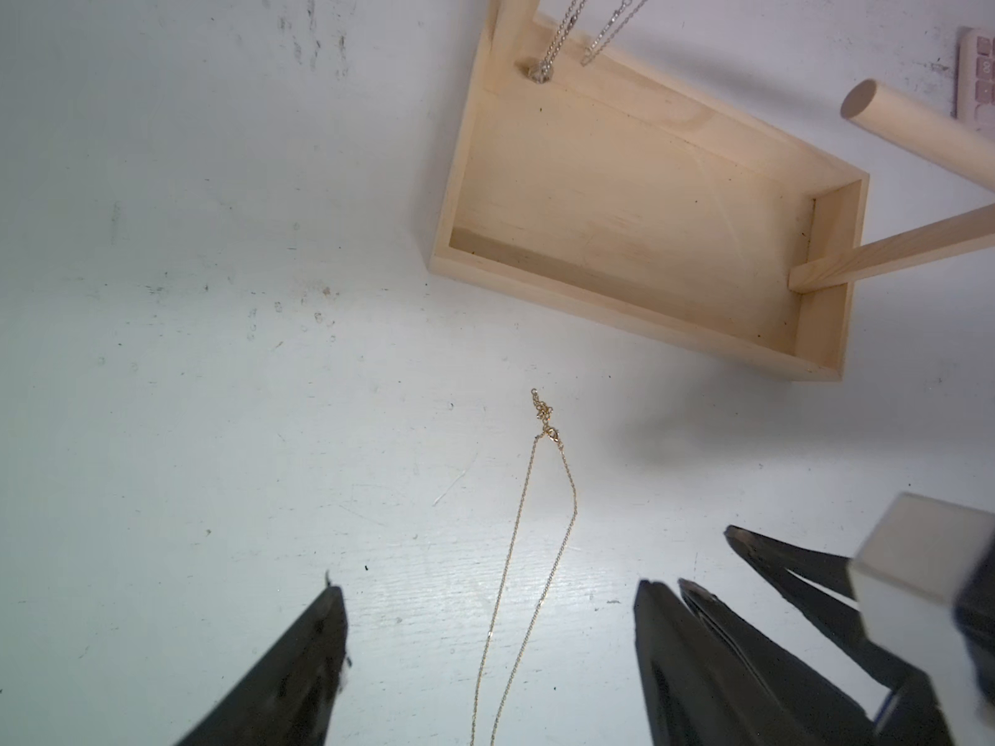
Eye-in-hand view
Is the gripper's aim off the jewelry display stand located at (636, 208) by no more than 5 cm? no
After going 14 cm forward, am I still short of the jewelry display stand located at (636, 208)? yes
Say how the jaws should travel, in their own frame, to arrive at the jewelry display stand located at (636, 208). right 9.9 cm, then up 4.8 cm, then forward 25.3 cm
